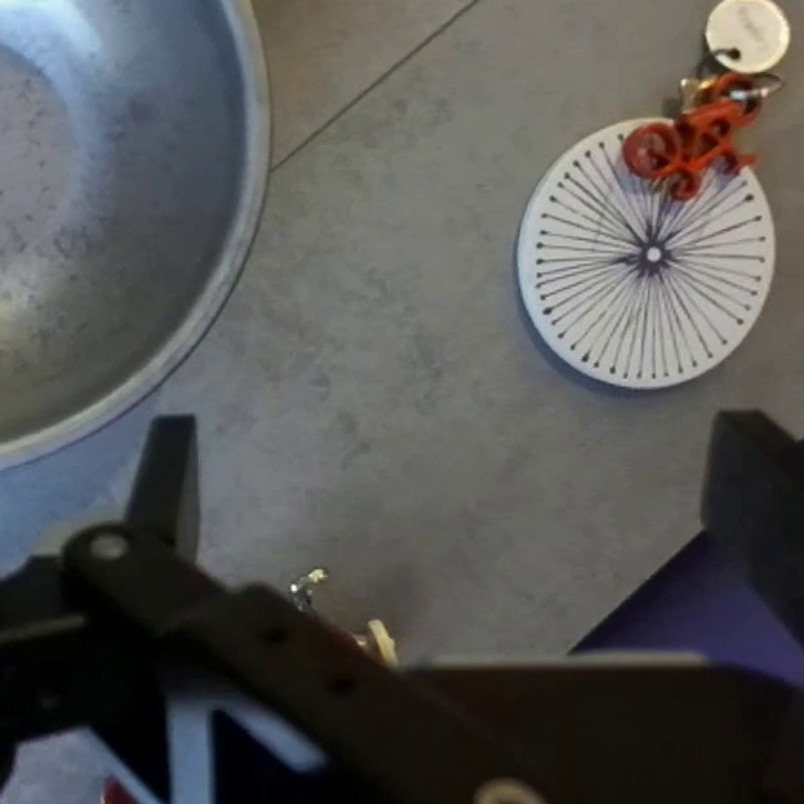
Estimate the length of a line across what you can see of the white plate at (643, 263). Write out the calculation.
Actual span: about 10.0 cm
Edges: (532, 200), (757, 319)
Apparent span = sqrt((757 - 532)^2 + (319 - 200)^2) = 255 px
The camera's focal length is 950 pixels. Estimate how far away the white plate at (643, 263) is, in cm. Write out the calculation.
Distance from the camera = focal length * actual span / apparent span = 950 * 10.0 / 255 = 37.3 cm
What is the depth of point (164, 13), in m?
0.298
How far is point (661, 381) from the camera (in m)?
0.366
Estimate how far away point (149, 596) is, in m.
0.105
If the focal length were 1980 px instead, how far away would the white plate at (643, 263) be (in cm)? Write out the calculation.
Distance from the camera = focal length * actual span / apparent span = 1980 * 10.0 / 255 = 77.6 cm
